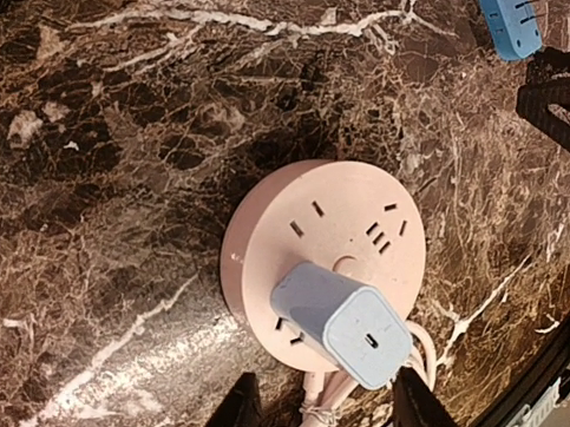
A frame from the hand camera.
From the TCP, which is closer: the socket or the plug?
Answer:
The plug.
